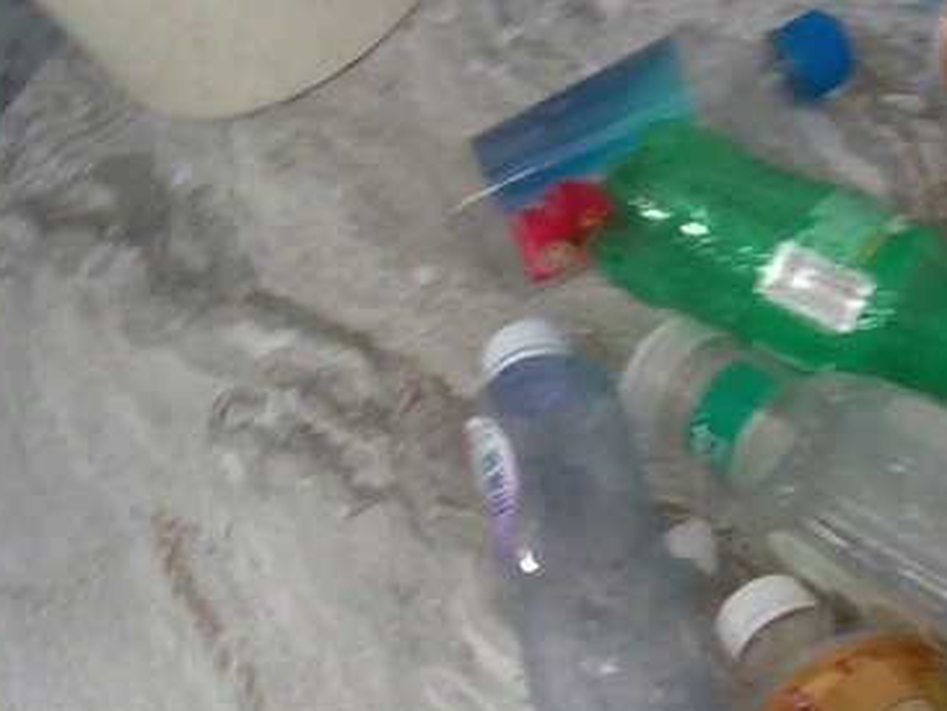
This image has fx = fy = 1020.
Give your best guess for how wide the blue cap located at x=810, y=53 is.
0.027 m
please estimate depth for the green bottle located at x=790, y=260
0.311 m
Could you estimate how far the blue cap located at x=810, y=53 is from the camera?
0.373 m
